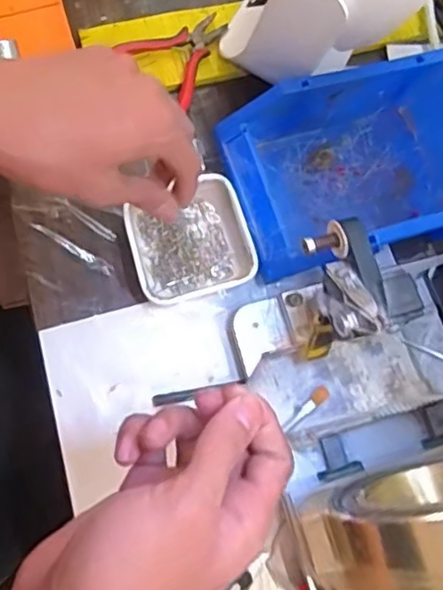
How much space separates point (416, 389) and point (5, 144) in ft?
1.01

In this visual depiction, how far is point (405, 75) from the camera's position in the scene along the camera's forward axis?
41.5 cm

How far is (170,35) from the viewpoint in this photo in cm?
44.9

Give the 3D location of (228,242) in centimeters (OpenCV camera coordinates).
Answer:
(0.4, -4.2, 43.1)

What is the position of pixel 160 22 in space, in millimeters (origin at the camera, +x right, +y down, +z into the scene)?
(-50, -231, 456)

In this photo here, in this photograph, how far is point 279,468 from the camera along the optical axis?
29.8 cm

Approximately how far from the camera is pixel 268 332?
416 millimetres

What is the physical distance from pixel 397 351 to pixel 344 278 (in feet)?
0.42

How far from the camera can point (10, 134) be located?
0.823 ft

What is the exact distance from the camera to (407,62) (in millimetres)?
407

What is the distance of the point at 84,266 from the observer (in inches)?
16.62

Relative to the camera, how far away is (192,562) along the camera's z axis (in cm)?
24.6

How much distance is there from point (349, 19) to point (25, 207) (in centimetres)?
26.1

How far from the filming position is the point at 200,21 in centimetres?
45.4

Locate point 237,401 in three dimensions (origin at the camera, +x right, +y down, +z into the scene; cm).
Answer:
(0.6, 4.5, 29.1)

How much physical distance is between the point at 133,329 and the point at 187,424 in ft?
0.42
